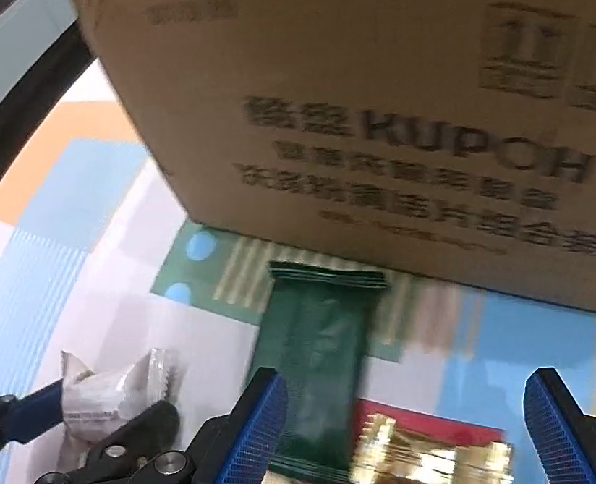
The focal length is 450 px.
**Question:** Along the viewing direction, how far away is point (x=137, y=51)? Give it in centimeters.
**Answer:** approx. 13.3 centimeters

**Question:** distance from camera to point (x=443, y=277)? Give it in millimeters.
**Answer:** approx. 184 millimeters

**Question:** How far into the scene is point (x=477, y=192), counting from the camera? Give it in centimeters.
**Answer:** approx. 12.8 centimeters

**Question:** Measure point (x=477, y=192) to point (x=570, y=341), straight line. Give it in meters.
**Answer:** approx. 0.090 meters

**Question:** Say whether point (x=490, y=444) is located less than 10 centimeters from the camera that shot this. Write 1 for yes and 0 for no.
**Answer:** 0

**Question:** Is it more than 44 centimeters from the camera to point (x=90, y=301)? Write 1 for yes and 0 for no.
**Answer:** 0

